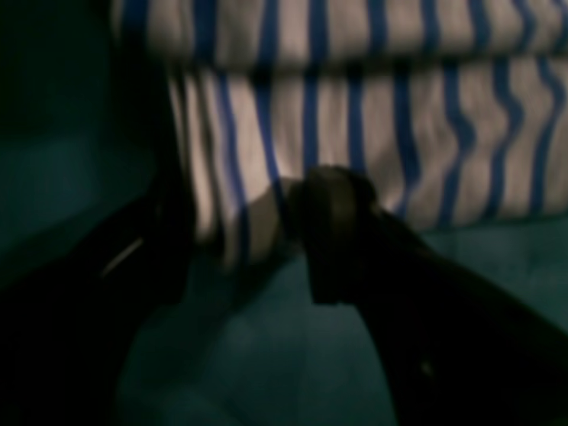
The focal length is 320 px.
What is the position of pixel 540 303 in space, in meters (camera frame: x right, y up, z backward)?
(0.107, -0.038, -0.140)

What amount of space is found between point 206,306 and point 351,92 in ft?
0.282

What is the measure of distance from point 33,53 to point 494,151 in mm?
150

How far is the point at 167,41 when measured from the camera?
8.7 centimetres

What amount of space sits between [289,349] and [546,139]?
12.2 cm

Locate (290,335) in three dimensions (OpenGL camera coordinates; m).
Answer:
(0.002, -0.046, -0.120)

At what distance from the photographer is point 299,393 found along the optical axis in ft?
0.413

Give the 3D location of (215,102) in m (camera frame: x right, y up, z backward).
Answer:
(-0.020, 0.031, -0.090)

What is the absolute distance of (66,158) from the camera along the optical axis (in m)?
0.093

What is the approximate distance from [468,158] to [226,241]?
0.290 feet

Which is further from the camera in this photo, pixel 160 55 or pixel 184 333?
pixel 184 333

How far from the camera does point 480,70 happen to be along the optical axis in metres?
0.115

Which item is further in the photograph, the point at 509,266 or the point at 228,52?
the point at 509,266

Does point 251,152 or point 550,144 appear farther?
point 550,144

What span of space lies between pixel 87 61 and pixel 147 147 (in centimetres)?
2.9

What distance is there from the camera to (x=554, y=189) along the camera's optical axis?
12.7 centimetres

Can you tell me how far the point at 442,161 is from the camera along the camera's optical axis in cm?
11.5

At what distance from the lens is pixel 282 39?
0.303 ft

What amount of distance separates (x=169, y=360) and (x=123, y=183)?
65 millimetres

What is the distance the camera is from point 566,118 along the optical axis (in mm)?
124

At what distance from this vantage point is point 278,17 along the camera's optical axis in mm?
93
